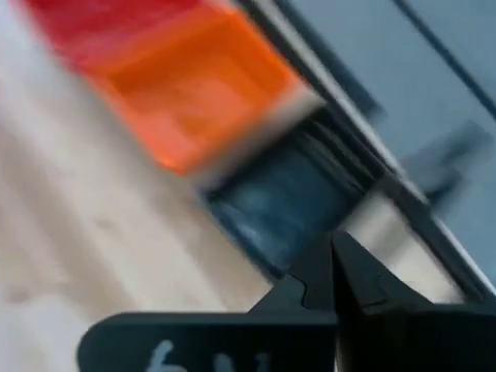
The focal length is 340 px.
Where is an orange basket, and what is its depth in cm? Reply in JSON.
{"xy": [193, 87], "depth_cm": 34.0}
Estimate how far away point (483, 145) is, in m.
1.66
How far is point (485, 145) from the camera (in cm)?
166.5
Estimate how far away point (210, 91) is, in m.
0.34
